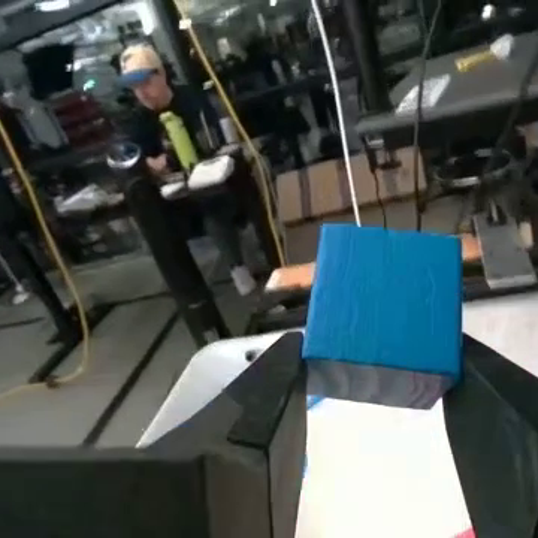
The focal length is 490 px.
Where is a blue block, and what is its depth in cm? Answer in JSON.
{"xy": [381, 334], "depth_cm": 9.4}
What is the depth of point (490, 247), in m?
0.591
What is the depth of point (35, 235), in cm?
211.1
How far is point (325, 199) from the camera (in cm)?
329.7
